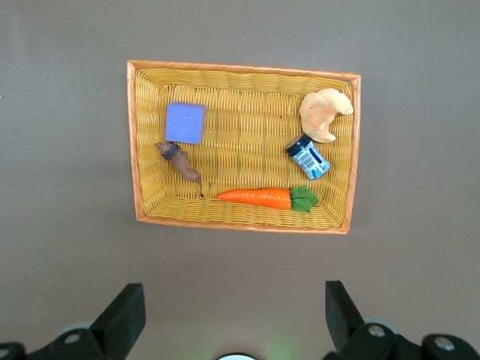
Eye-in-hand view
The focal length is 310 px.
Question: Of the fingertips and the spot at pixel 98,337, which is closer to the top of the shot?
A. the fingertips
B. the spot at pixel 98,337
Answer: A. the fingertips

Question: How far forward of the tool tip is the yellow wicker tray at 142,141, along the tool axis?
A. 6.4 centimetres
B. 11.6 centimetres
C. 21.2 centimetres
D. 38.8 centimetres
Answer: D. 38.8 centimetres

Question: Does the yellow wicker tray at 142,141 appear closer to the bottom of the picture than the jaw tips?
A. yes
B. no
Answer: B. no

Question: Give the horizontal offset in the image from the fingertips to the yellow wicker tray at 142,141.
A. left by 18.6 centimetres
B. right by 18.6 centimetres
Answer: A. left by 18.6 centimetres

